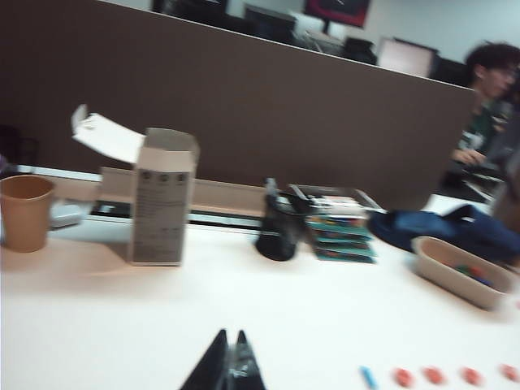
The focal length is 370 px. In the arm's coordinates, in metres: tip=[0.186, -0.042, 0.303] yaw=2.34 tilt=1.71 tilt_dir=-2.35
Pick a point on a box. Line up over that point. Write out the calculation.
Box: at (163, 156)
Going straight down, the gripper lands: below the picture
Gap right in the picture ≈ -0.118 m
Gap up in the picture ≈ 0.405 m
Picture right, in the arm's axes = (cos(yaw), sin(yaw)) = (cos(2.34), sin(2.34)) = (-0.696, 0.718)
Picture up, in the arm's axes = (-sin(yaw), cos(yaw)) = (-0.718, -0.696)
Move = gap right × picture right + gap up × picture up = -0.118 × (-0.696, 0.718) + 0.405 × (-0.718, -0.696) = (-0.209, -0.367) m
Goal = tip + move = (0.186, -0.042) + (-0.209, -0.367) = (-0.023, -0.409) m
Distance to move = √((-0.209)² + (-0.367)²) = 0.422 m
Lined up before moving (within 0.02 m)? 0.422 ≥ 0.02, so no
